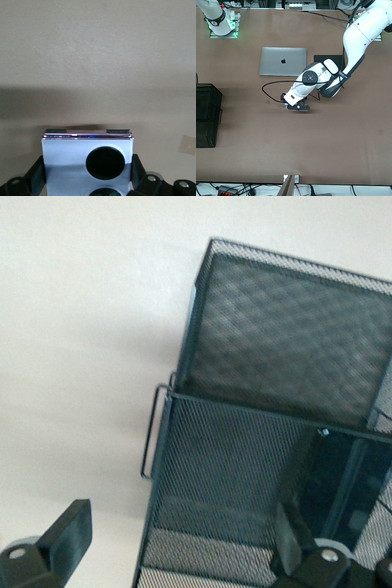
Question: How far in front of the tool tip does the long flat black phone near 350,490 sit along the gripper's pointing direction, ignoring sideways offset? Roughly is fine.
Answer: 113 millimeters

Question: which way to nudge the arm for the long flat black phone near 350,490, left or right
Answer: right

